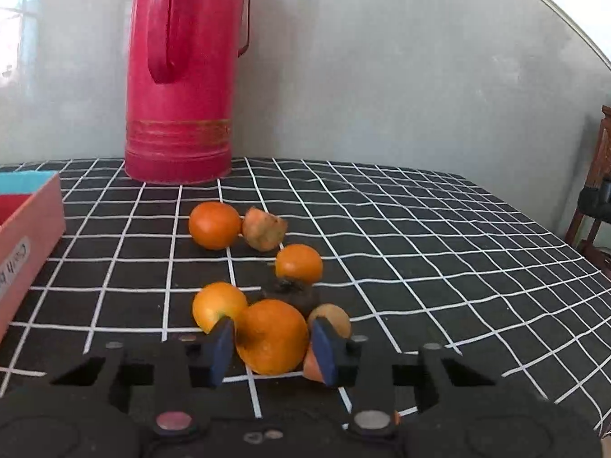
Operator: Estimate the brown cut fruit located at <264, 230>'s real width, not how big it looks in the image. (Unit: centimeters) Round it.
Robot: 4 cm
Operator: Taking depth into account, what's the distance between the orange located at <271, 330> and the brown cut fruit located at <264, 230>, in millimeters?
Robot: 135 mm
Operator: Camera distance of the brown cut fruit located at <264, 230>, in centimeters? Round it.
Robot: 26 cm
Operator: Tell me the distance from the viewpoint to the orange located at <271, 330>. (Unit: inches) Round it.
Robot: 5 in
